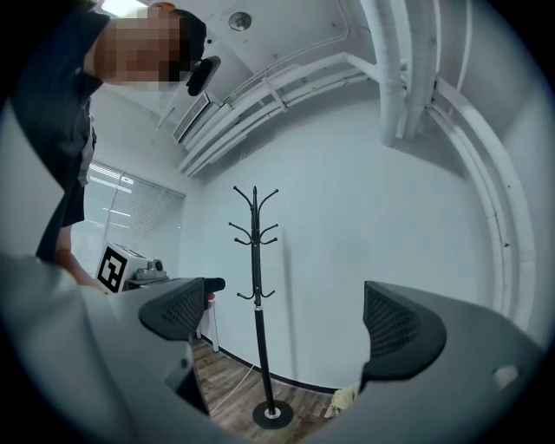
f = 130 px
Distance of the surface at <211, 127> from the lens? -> ~1.41 m
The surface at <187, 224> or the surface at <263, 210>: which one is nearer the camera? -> The surface at <263, 210>
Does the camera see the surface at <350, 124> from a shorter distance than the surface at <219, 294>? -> Yes
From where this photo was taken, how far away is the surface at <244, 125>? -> ~1.40 m
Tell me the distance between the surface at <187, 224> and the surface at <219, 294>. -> ~1.31 m
